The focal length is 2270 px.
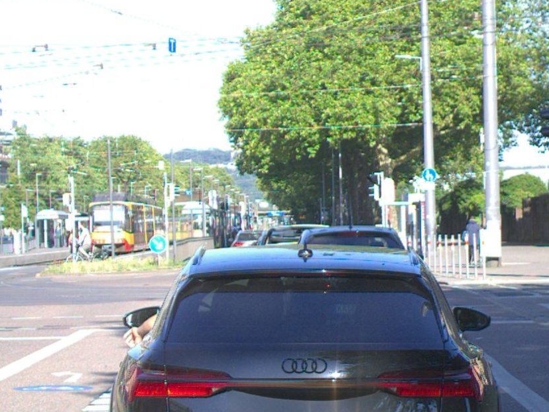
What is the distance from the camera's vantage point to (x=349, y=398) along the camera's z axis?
9.91m

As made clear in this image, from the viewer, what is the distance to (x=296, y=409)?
9.80 m

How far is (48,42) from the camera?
46.9 metres

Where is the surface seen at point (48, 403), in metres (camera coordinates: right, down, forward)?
(-1.90, 1.64, 19.05)

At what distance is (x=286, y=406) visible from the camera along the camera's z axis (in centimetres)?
989

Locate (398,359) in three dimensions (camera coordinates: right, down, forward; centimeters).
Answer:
(53, 66, 979)

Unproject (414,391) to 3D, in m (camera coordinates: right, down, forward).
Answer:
(0.60, 0.79, 9.73)

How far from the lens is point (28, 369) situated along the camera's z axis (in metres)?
23.4

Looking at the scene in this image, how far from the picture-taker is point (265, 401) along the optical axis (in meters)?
9.79

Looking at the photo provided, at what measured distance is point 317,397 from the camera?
32.6ft

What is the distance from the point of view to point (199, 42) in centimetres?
4988

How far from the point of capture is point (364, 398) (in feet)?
32.5
